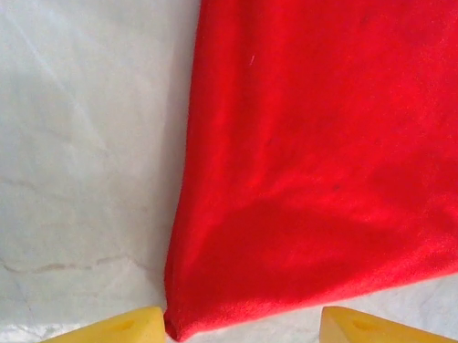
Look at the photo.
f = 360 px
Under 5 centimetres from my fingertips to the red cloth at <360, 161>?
no
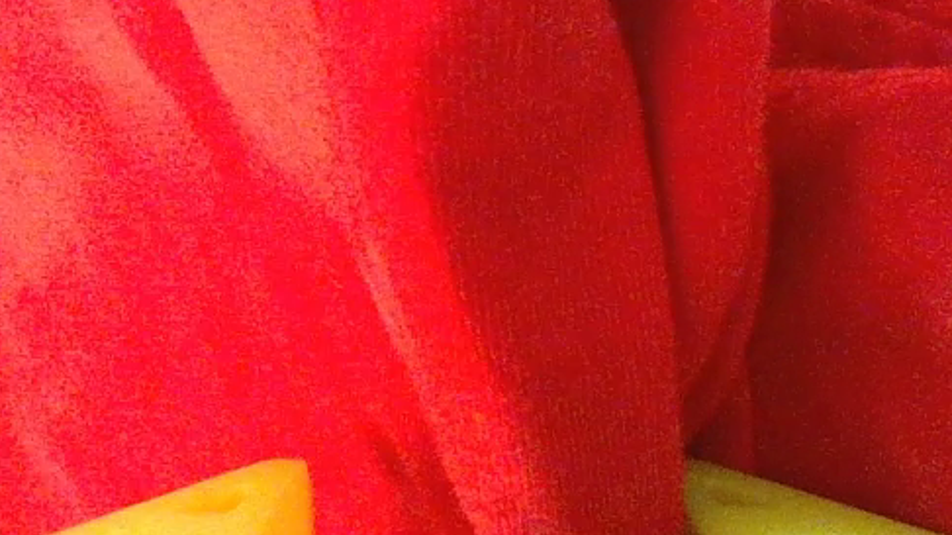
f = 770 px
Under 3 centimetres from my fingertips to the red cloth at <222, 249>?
no
